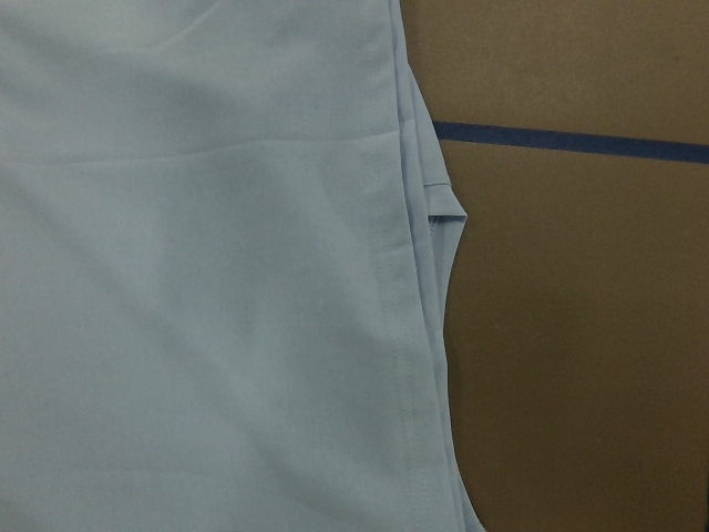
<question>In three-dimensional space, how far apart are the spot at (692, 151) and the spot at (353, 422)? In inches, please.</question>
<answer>8.8</answer>
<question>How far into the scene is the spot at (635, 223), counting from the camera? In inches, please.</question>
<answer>10.4</answer>
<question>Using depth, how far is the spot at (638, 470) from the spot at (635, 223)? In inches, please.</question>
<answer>4.8</answer>
